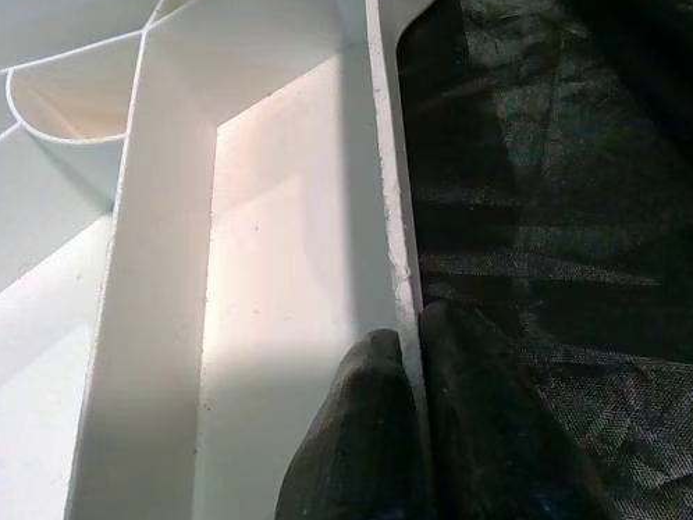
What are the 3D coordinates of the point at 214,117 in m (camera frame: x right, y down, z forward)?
(-0.046, -0.050, 0.200)

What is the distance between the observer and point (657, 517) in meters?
0.098

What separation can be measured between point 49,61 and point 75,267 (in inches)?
2.75

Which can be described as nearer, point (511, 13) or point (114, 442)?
point (114, 442)

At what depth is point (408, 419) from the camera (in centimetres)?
7.1

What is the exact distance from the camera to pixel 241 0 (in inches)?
7.19

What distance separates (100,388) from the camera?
0.116 meters

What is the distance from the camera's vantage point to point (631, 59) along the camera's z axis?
0.488ft

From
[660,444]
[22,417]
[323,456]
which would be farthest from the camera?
[22,417]

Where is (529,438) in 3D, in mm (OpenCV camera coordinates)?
(20, 19, 60)

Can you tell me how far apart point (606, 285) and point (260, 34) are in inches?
5.31

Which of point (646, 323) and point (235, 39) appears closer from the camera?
point (646, 323)

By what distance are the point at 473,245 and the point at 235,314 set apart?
0.065 meters

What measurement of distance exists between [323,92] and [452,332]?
0.443 feet

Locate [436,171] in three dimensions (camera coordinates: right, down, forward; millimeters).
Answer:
(23, -23, 148)

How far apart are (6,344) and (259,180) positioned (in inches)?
3.87

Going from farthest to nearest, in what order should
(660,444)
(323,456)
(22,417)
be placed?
(22,417) > (660,444) > (323,456)

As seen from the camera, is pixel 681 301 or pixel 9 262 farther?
pixel 9 262

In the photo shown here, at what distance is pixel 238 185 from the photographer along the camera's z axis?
0.182m

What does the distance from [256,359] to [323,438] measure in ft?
0.252

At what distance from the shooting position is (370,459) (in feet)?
0.213

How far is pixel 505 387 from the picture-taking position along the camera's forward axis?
0.219 ft

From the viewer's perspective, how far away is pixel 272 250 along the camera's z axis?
161 millimetres
